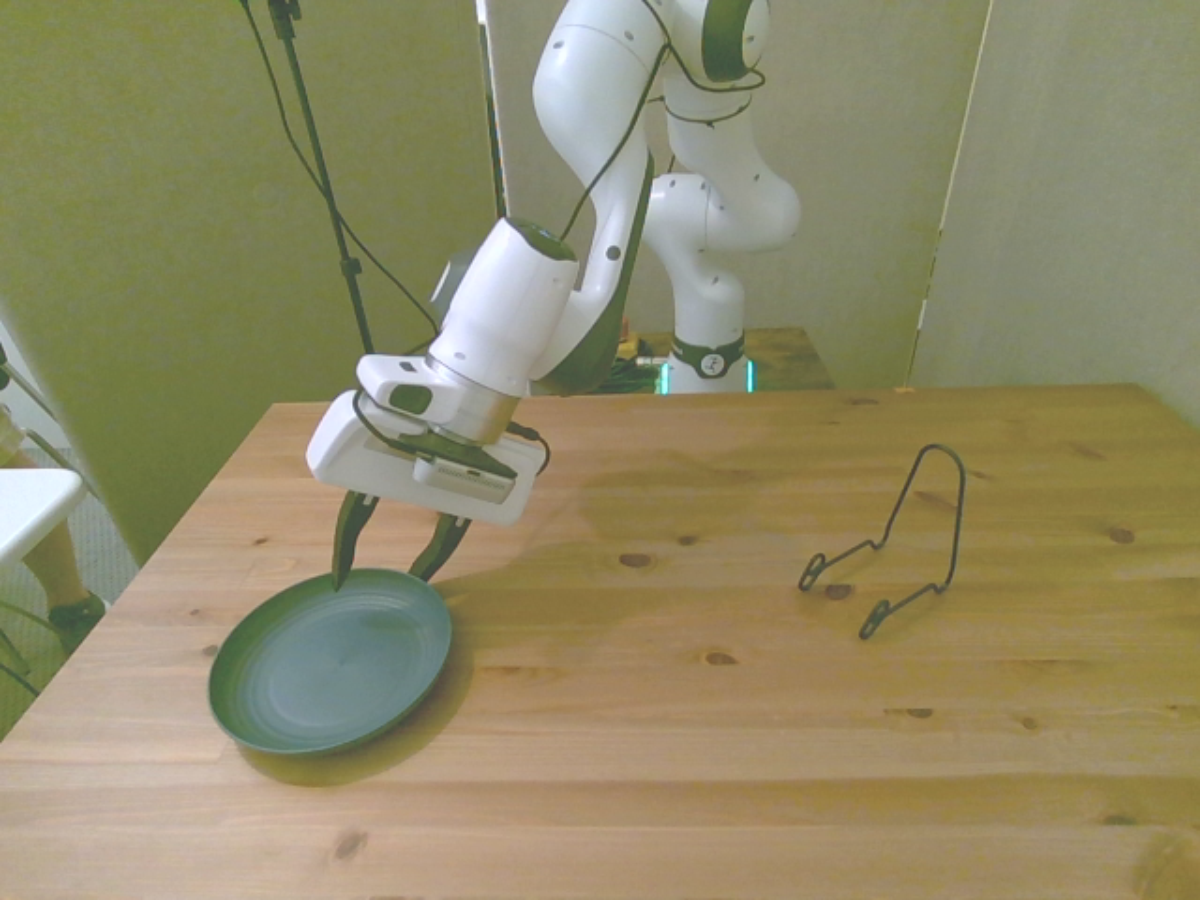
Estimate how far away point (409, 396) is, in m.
0.568
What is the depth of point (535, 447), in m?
0.689
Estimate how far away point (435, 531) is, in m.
0.674
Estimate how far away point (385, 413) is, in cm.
56.9
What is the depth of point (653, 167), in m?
0.707
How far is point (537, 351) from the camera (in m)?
0.611
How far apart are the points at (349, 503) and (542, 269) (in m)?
0.247
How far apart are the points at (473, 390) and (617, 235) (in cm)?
22.7
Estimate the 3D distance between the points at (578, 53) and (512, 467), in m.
0.376
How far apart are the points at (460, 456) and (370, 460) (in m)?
0.078
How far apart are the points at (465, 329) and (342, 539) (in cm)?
20.4
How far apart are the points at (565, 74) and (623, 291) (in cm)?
19.9
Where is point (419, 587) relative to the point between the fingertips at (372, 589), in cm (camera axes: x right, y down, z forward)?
3.9, 0.1, 1.3
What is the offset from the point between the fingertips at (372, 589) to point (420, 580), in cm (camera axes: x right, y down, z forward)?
4.1, -0.6, 1.1
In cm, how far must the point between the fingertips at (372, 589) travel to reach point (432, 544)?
6.5
